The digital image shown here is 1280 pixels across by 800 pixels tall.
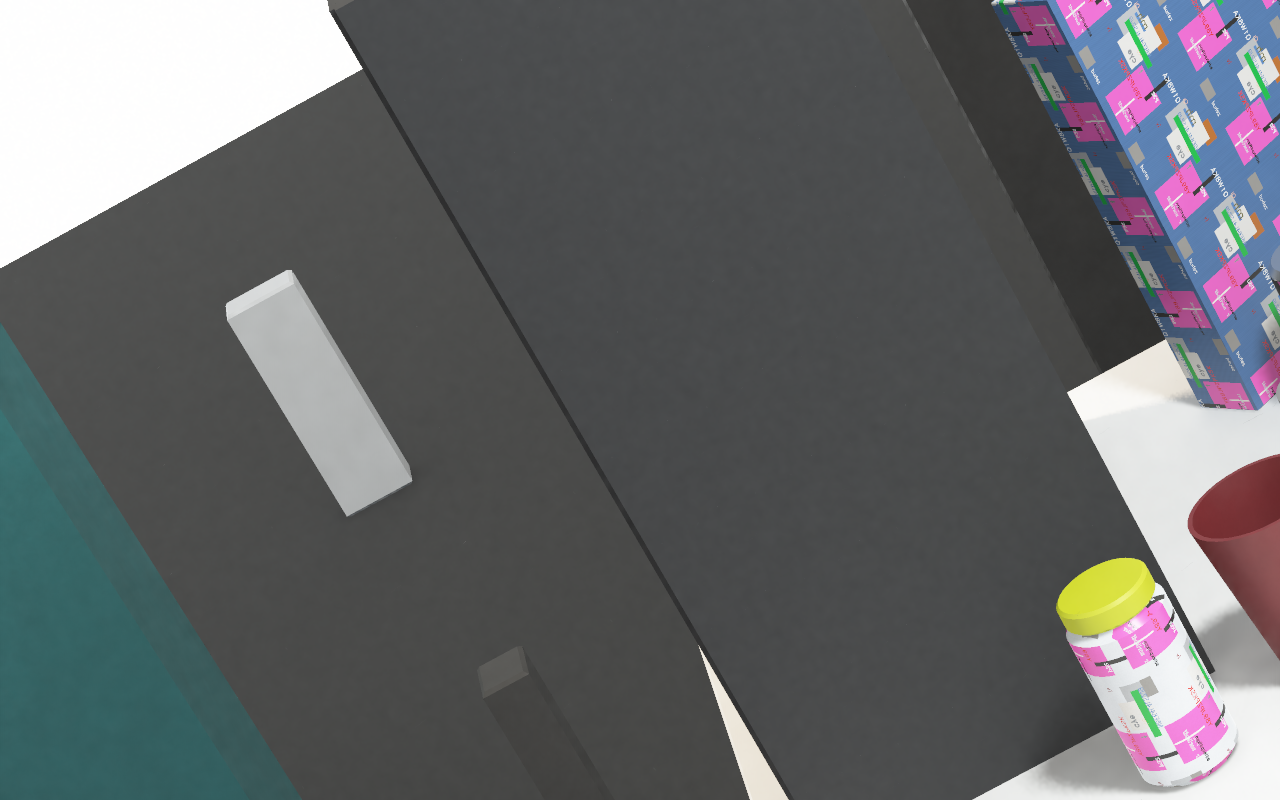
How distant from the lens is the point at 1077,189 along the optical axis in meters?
4.339

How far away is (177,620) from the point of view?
14.047ft

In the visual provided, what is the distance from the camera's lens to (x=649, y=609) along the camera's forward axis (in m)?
4.965

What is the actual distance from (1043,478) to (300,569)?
3020mm

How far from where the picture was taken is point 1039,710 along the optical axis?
2671 millimetres

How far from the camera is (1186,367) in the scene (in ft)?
9.734

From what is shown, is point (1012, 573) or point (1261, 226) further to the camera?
point (1261, 226)

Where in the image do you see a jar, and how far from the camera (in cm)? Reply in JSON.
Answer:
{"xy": [1147, 673], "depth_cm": 254.2}

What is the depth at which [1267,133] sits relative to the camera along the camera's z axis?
9.628 ft

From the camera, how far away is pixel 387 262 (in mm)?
6390

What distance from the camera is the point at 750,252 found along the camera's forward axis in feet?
8.371

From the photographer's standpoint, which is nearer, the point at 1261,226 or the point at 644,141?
the point at 644,141

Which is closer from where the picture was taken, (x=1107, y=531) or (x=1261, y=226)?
(x=1107, y=531)

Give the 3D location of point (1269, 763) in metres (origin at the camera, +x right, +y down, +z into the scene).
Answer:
(0.353, 0.204, 2.555)

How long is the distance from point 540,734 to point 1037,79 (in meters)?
1.563

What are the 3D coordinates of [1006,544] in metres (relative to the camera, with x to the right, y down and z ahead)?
(0.212, 0.083, 2.631)

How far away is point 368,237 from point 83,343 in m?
0.515

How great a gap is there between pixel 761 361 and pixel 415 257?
3798 mm
